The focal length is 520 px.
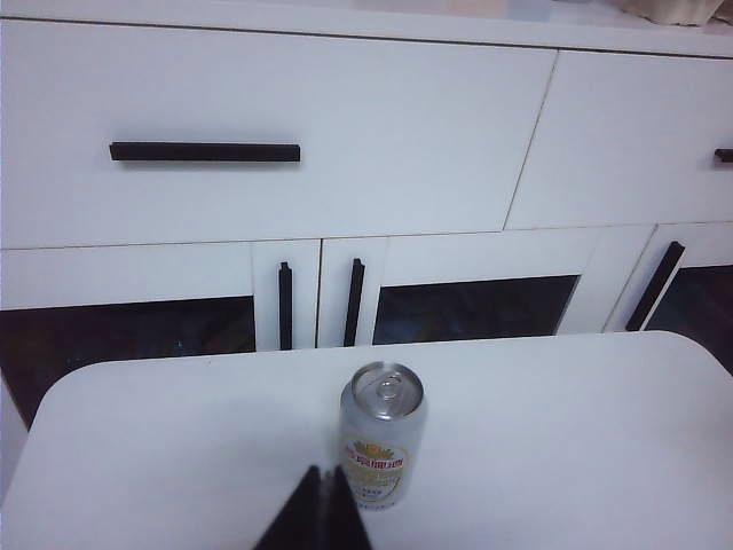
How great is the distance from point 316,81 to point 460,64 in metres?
0.125

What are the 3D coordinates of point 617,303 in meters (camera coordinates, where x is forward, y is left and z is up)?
(0.699, -0.323, -0.036)

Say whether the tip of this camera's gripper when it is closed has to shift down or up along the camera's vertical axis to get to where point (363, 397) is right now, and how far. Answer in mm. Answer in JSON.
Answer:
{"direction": "down", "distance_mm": 48}

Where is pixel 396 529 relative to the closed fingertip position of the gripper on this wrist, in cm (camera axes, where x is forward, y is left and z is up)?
(32.1, -2.6, -16.4)

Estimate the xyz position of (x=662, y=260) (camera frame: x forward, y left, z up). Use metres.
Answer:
(0.663, -0.363, 0.020)

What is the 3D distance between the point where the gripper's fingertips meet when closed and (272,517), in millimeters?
360

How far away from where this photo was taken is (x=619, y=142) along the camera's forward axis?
0.535m

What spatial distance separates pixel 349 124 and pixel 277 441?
0.951 ft

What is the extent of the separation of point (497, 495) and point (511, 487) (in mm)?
16

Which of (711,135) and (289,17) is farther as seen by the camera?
(711,135)

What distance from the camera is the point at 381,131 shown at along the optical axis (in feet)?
1.539

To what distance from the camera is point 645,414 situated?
0.539 metres

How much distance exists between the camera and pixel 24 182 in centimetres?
42.9

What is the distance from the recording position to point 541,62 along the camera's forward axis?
46.1 cm

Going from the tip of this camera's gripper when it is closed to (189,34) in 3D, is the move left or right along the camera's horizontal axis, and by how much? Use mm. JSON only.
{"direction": "left", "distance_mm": 129}

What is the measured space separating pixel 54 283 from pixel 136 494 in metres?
0.216

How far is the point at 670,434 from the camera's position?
522mm

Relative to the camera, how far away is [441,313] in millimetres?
638

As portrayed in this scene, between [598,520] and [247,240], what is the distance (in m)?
0.402

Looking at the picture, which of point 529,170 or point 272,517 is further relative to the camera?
point 529,170

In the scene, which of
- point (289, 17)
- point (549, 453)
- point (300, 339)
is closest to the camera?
point (289, 17)

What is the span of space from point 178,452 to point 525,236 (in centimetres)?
41.5

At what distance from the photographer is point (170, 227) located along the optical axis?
0.484 m

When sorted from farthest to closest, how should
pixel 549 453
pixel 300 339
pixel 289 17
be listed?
pixel 300 339 → pixel 549 453 → pixel 289 17

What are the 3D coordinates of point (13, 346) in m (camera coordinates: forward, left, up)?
(0.530, 0.369, -0.071)

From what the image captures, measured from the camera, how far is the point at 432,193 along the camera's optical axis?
1.716 ft
